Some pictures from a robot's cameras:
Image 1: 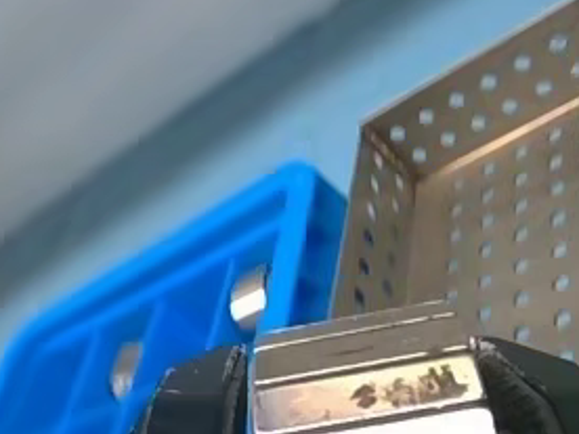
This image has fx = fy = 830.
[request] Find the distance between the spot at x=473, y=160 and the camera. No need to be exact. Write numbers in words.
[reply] Thirty-six centimetres.
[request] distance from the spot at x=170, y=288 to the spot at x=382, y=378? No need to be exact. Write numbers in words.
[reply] Thirty-seven centimetres.
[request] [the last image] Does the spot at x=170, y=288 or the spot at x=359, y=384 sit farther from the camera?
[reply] The spot at x=170, y=288.
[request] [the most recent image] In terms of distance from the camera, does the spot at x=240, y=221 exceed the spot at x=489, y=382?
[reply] Yes.
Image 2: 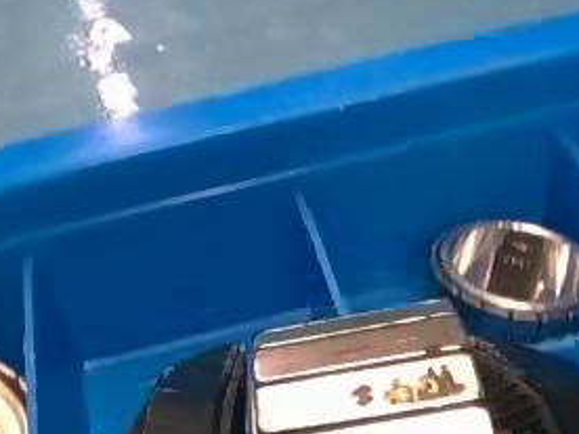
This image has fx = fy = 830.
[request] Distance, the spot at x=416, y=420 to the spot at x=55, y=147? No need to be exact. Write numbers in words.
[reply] Eleven centimetres.
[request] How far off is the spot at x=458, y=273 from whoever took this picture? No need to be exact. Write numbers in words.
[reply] Seventeen centimetres.
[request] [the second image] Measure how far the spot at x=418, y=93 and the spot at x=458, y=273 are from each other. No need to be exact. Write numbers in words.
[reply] Four centimetres.
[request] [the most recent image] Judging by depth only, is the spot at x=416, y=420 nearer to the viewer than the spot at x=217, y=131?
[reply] Yes.
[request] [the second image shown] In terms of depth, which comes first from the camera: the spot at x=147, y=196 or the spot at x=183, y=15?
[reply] The spot at x=147, y=196.
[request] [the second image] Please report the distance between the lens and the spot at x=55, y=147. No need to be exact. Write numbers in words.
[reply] Sixteen centimetres.
